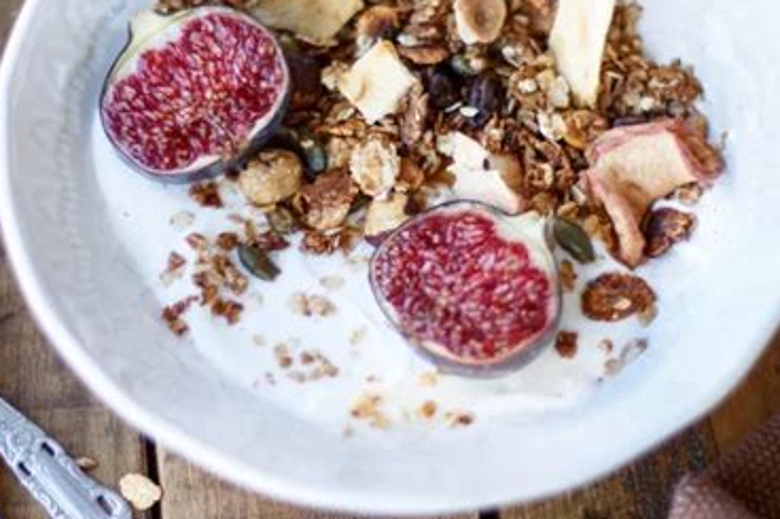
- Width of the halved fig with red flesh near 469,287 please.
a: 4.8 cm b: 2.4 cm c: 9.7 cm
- a
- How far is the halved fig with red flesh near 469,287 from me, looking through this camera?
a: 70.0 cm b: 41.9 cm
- a
